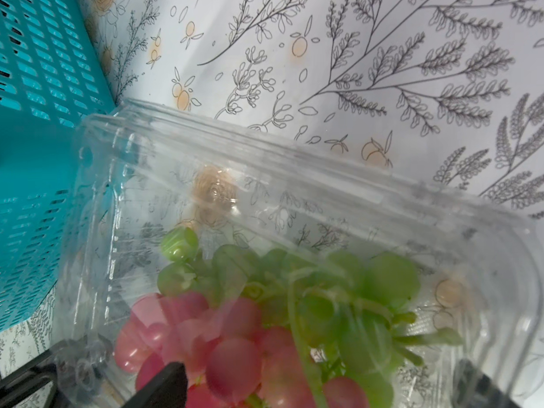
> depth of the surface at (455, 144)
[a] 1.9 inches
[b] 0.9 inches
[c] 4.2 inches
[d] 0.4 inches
[c] 4.2 inches
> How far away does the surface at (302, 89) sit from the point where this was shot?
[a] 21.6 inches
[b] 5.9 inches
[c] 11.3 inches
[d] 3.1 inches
[b] 5.9 inches
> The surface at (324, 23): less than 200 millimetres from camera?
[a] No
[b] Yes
[b] Yes
